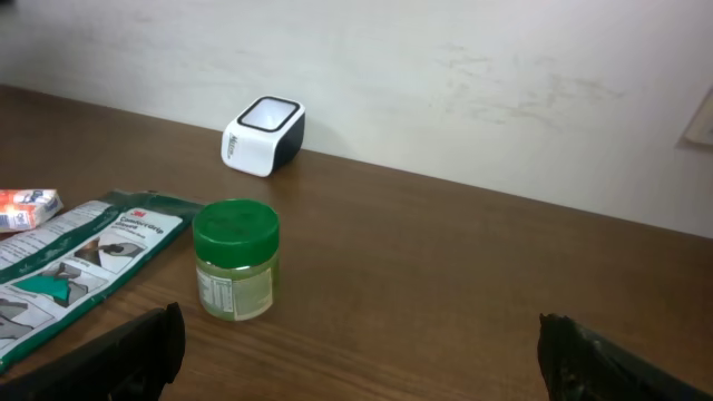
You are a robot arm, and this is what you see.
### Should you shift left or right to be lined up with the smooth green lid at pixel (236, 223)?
left

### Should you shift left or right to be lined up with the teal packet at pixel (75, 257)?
left

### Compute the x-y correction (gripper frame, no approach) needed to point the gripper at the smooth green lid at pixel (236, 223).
left: 9.2 cm, then down: 6.2 cm

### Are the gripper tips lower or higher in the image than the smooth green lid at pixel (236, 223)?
lower

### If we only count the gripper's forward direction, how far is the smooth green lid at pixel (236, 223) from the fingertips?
17.5 cm

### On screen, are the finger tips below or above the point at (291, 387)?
above

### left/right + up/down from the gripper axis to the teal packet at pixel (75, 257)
left: 24.8 cm, then down: 10.8 cm

